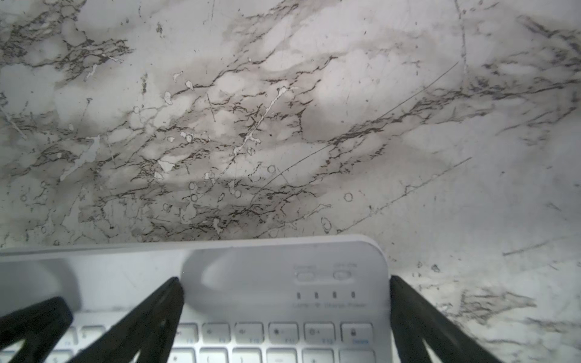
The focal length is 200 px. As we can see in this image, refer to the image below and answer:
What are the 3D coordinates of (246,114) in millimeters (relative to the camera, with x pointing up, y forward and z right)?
(43, 149, -27)

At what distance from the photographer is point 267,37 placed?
147 mm

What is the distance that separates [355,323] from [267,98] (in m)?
0.13

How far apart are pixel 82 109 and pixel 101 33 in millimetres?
62

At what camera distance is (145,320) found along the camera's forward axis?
2.82 inches

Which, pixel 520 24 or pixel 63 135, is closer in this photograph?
pixel 520 24

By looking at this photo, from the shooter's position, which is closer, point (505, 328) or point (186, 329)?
point (186, 329)

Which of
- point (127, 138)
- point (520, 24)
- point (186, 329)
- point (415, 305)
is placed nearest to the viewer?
point (415, 305)

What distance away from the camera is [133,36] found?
0.539ft

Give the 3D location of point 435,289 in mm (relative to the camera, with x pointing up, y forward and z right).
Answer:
(-67, 129, 97)

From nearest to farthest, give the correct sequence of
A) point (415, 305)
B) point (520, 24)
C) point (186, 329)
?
point (415, 305)
point (186, 329)
point (520, 24)

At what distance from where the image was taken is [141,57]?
0.535 ft

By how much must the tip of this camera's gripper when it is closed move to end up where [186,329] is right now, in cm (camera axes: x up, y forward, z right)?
(-1.7, 0.1, -4.7)

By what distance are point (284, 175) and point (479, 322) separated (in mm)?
149

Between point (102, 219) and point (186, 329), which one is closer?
point (186, 329)

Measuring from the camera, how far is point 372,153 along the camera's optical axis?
0.14m

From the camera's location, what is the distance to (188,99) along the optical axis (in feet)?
0.51

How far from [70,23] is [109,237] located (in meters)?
0.17

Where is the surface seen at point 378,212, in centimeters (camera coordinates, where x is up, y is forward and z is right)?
(-2.2, 13.5, 6.3)

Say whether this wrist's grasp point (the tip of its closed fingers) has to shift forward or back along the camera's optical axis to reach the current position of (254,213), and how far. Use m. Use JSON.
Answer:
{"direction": "forward", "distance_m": 0.053}

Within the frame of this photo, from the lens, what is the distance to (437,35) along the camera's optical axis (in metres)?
0.13

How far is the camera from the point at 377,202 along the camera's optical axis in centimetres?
13.5

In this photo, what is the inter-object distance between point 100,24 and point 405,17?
0.24 meters

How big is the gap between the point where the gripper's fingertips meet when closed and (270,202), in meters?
0.06

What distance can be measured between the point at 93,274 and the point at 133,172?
8.4cm

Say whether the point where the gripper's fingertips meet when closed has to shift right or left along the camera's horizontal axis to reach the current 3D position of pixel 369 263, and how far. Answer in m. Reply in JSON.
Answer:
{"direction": "right", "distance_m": 0.037}

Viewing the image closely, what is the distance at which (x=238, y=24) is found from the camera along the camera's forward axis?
0.494ft
